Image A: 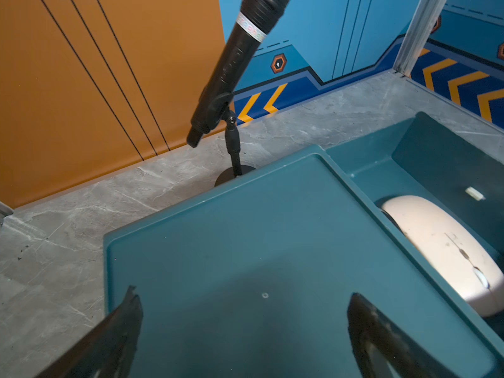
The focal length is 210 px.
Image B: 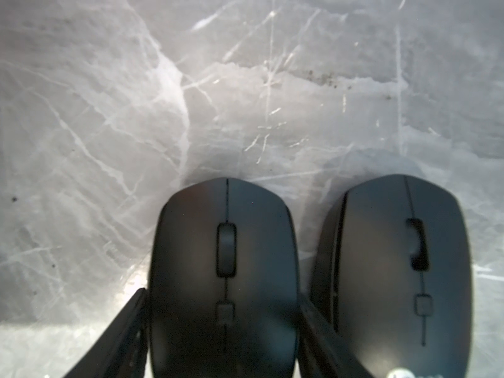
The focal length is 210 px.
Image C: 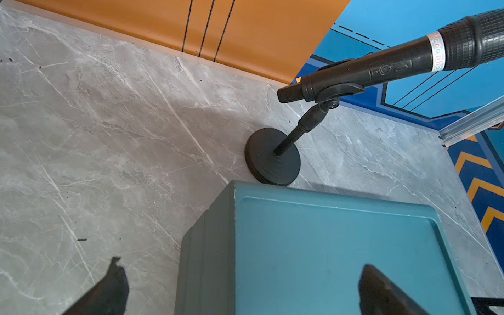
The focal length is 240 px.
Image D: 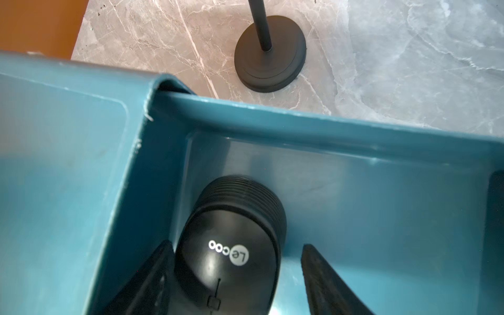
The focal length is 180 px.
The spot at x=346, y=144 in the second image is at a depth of 10.1 cm.
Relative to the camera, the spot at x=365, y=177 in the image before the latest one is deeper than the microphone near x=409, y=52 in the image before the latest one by 30.0 cm.
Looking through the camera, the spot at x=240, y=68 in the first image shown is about 24.9 cm away.
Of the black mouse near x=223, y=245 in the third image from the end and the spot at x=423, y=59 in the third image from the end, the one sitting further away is the spot at x=423, y=59 in the third image from the end.
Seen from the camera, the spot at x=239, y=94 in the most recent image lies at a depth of 30.1 cm.
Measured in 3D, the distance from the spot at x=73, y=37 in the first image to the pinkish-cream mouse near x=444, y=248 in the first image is 57.2 cm.
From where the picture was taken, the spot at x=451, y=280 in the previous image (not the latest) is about 20.2 cm away.
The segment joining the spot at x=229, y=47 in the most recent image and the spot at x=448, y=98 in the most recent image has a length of 32.2 cm.
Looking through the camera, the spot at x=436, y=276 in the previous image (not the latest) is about 19.7 cm away.
